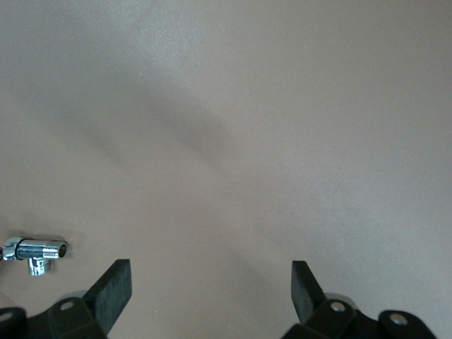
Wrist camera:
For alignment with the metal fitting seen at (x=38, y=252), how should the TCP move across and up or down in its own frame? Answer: 19.4 centimeters to the left; 3.5 centimeters down.
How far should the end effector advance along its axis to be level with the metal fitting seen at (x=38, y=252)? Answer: 12.5 centimeters.
